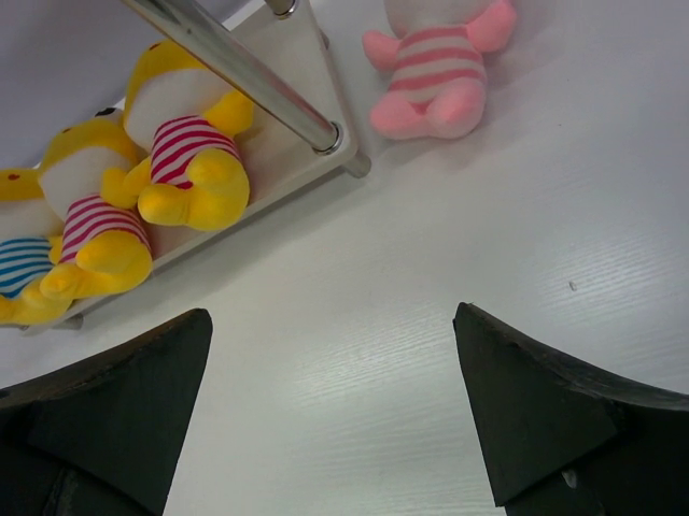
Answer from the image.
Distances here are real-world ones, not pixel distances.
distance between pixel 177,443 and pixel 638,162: 34.1 cm.
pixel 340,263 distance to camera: 40.5 cm.
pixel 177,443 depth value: 11.9 cm.
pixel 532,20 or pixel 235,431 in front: Pixel 532,20.
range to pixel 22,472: 6.3 cm.
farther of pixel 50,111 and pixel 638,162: Pixel 50,111.
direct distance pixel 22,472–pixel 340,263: 34.6 cm.
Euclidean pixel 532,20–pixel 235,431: 47.0 cm.
